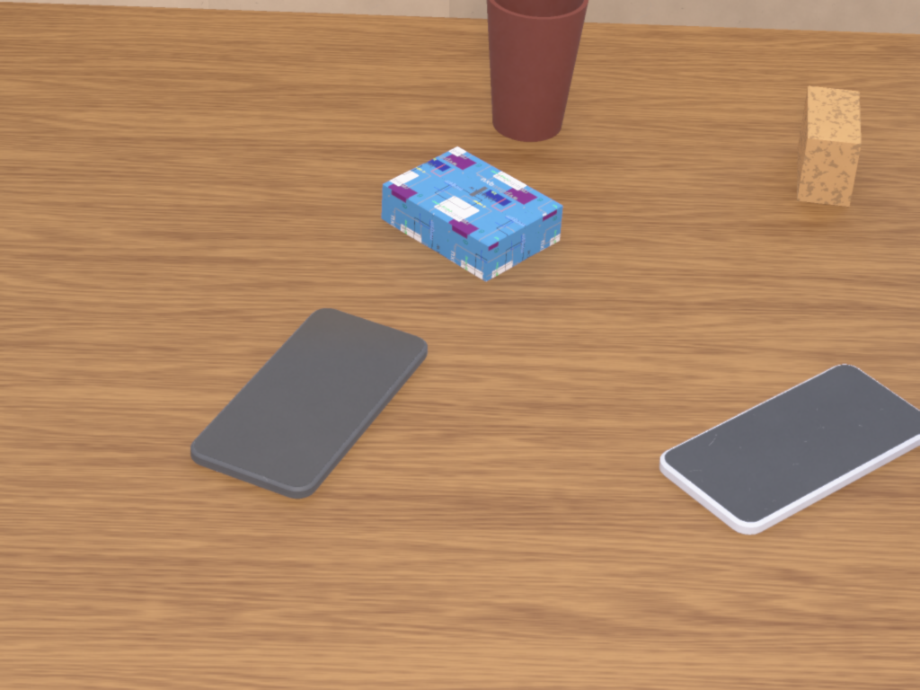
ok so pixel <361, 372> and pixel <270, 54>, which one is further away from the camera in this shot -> pixel <270, 54>
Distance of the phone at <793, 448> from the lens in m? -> 1.20m
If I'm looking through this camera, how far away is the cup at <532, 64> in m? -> 1.41m
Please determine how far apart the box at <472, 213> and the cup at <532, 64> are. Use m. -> 0.13m
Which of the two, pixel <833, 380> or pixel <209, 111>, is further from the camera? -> pixel <209, 111>
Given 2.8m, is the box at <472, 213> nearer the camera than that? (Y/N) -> Y
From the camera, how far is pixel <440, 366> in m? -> 1.26m
